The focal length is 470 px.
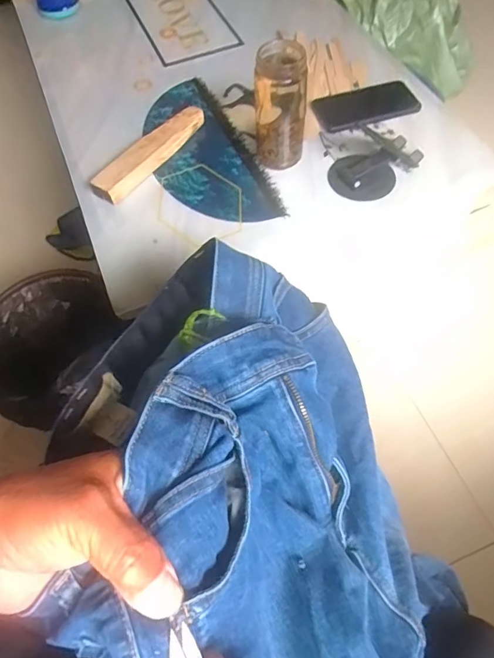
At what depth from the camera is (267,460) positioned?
1.126ft

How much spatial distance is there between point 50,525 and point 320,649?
0.599 ft

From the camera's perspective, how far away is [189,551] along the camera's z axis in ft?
0.793

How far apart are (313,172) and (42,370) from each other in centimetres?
50.3

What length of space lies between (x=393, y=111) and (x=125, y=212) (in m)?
0.453

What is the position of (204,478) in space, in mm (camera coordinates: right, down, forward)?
(-23, 83, 257)

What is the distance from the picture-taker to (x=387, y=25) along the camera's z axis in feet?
3.964

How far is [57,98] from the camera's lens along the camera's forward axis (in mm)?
832

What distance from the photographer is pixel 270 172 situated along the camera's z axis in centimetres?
69.4

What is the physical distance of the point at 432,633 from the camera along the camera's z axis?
0.335 m

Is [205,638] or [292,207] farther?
[292,207]

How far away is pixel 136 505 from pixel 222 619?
0.074 m

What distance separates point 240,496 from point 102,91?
2.517 feet

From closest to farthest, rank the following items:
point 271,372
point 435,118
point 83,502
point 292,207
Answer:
point 83,502 < point 271,372 < point 292,207 < point 435,118

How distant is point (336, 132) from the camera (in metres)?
0.732

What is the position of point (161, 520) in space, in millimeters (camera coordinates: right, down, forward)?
(-46, 102, 250)

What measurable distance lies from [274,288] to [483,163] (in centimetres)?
48.8

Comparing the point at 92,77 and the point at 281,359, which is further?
the point at 92,77

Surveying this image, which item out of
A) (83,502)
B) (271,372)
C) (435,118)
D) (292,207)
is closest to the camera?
(83,502)

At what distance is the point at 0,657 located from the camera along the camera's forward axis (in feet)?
1.048

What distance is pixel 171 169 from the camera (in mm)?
714

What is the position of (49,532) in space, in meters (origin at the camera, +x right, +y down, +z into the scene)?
(-0.095, 0.098, 0.224)

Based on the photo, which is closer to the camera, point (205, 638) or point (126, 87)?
point (205, 638)
